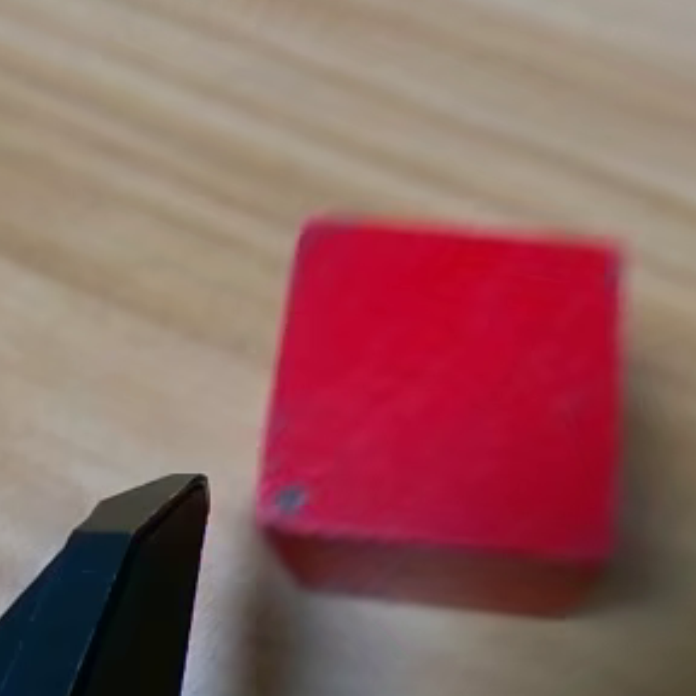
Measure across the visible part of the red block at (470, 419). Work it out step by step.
Actual size: about 4.1 cm
Edge pixels: (272, 402), (619, 432)
Size in the image = sqrt((619 - 272)^2 + (432 - 402)^2) = 348 px
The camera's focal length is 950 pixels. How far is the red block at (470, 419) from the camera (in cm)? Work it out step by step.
Distance from the camera = focal length * actual size / size in the image = 950 * 4.1 / 348 = 11.2 cm
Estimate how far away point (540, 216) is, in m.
0.17
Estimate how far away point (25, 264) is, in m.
0.17
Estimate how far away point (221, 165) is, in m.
0.18
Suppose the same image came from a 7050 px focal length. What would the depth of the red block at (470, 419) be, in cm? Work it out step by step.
Distance from the camera = focal length * actual size / size in the image = 7050 * 4.1 / 348 = 83.1 cm
